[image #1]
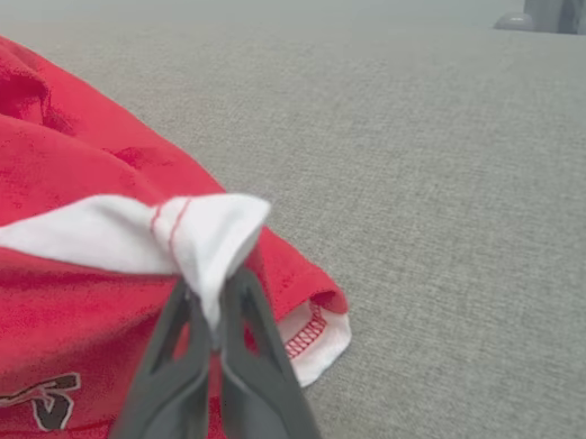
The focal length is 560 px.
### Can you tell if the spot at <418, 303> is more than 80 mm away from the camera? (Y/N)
Y

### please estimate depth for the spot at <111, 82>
~339 mm

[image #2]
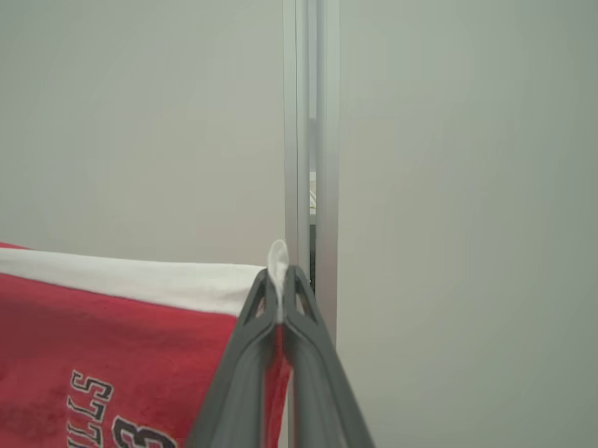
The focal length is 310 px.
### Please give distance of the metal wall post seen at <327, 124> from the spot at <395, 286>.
~251 mm

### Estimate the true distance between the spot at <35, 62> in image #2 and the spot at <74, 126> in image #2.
~179 mm

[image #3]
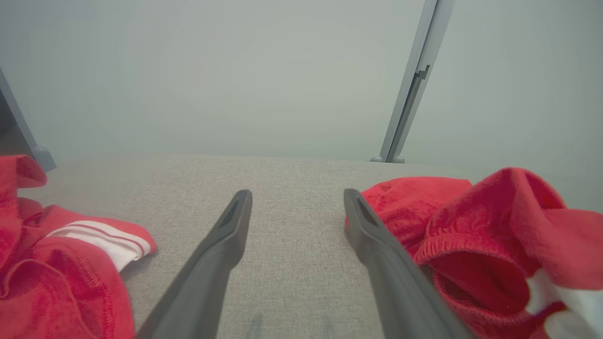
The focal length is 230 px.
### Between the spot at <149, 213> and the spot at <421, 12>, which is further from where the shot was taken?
The spot at <421, 12>

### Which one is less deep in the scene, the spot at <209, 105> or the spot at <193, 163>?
The spot at <193, 163>

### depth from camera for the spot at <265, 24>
~504 mm

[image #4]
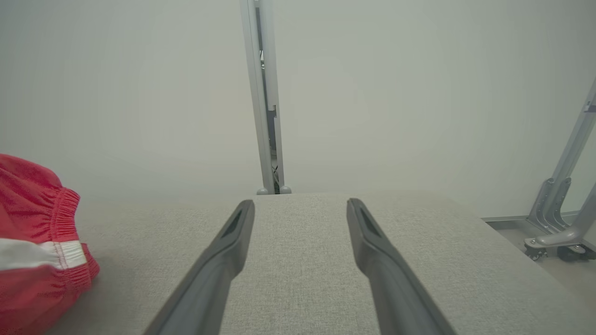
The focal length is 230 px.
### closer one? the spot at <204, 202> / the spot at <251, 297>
The spot at <251, 297>

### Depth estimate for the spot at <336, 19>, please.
~579 mm

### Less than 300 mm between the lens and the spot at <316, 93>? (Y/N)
N

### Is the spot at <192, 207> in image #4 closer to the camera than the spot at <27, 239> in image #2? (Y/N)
Y

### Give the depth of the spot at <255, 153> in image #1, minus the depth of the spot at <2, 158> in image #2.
-243 mm

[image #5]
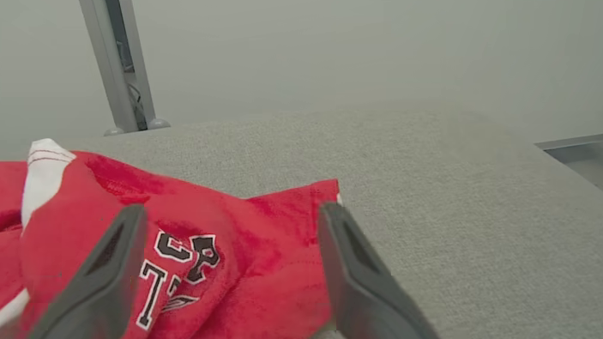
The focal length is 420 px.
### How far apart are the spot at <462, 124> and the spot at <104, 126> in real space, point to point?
~542 mm

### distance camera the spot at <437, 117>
~423 mm

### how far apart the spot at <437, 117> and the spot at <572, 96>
~628 mm

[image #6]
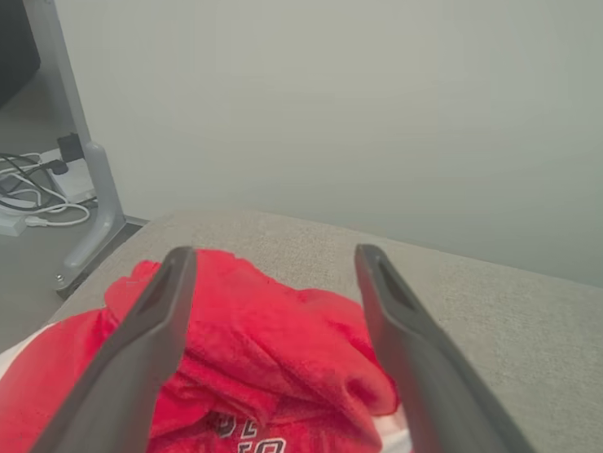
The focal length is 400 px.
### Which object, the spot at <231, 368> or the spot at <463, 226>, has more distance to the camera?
The spot at <463, 226>

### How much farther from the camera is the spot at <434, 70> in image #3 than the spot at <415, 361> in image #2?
168 mm

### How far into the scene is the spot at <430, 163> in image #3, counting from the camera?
~752 mm

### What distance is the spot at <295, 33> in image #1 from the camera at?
~371 mm

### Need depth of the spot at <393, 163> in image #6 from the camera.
~596 mm

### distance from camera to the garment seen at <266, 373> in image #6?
~148 mm

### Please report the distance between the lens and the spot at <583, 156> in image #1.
~234 mm

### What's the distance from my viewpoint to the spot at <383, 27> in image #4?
~586 mm

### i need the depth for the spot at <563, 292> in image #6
~346 mm

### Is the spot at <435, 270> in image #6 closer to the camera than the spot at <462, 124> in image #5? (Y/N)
Y

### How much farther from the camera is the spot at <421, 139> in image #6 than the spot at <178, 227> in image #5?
378 mm

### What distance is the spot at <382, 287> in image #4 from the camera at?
~68 mm

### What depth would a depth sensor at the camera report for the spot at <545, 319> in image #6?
~317 mm

